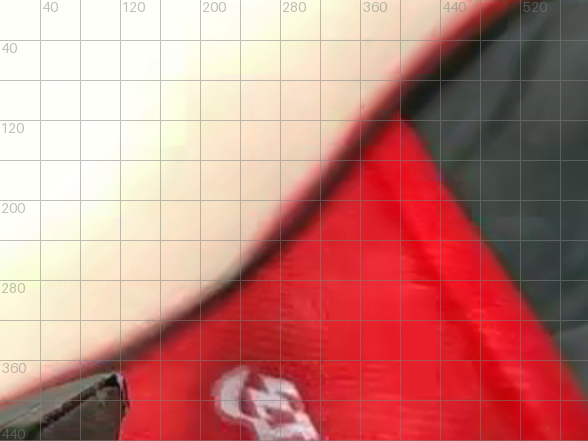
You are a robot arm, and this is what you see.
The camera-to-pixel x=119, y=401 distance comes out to 10.3 centimetres.
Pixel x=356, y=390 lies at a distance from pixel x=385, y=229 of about 3.1 centimetres.
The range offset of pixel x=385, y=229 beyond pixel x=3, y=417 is 7.0 centimetres.
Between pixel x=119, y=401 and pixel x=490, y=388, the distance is 5.9 centimetres.
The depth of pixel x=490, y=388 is 13.3 centimetres.
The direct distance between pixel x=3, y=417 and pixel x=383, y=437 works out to 6.4 centimetres.
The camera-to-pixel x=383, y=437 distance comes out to 13.0 centimetres.
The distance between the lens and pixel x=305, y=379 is 13.8 centimetres.
